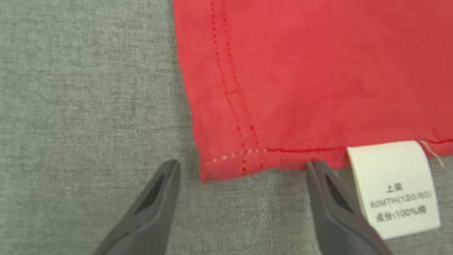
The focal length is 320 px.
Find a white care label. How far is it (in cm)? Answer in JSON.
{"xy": [390, 167], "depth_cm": 10.3}
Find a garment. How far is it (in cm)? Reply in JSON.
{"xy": [448, 28], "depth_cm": 13.5}
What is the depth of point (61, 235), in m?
0.088
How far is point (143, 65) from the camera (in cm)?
10.3
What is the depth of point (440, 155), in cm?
12.0
